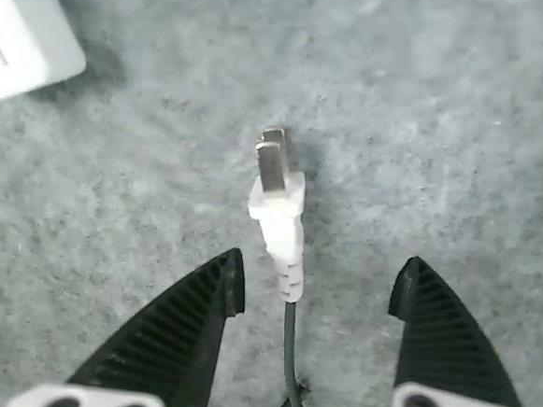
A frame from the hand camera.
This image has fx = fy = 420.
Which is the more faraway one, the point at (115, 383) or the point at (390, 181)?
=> point at (390, 181)
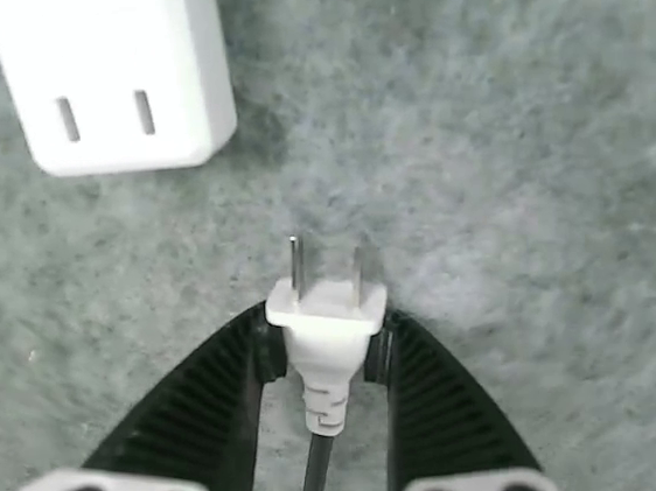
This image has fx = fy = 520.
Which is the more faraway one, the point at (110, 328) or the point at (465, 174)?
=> point at (110, 328)
